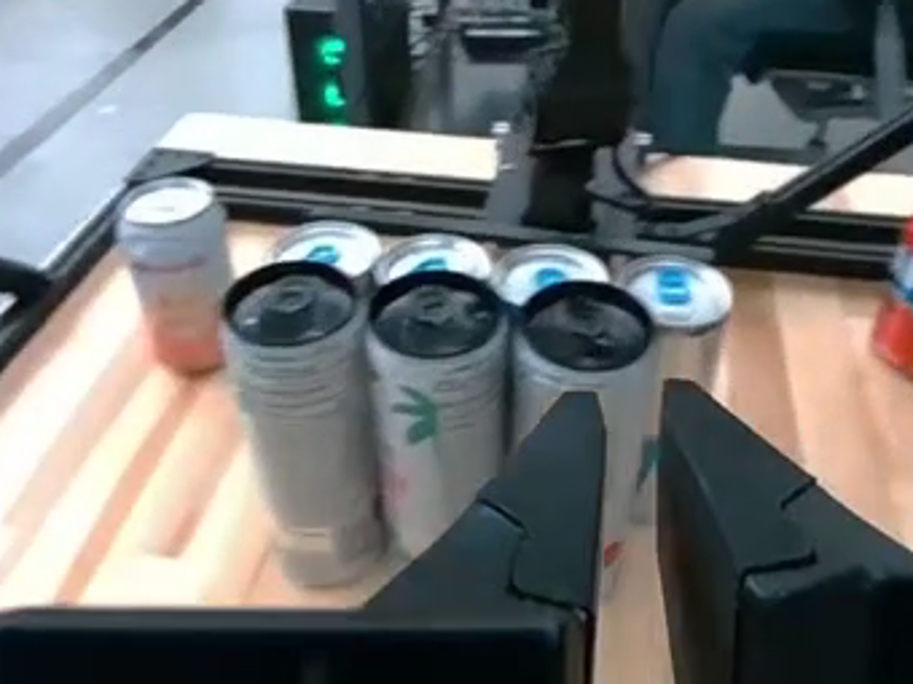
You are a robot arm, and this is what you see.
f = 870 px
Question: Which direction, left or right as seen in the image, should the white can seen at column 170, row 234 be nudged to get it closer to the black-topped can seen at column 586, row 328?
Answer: right

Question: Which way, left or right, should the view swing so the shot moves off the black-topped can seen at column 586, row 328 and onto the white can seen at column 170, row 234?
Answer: left

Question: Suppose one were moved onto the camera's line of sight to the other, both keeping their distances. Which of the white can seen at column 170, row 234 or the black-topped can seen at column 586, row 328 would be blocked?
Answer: the white can

